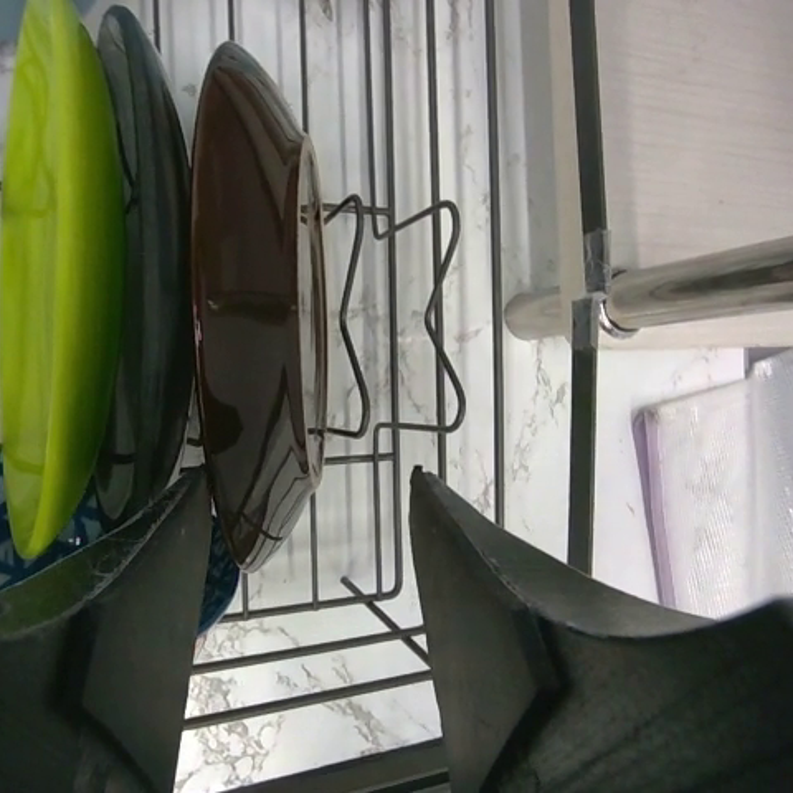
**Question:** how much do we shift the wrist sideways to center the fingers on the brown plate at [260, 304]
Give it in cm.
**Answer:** From here, 1.0 cm to the left.

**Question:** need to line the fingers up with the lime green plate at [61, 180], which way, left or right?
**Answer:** Confirmed: left.

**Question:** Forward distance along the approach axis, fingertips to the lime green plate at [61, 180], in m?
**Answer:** About 0.039 m along the axis.

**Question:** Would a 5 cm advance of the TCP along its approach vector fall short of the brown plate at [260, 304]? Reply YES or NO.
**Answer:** NO

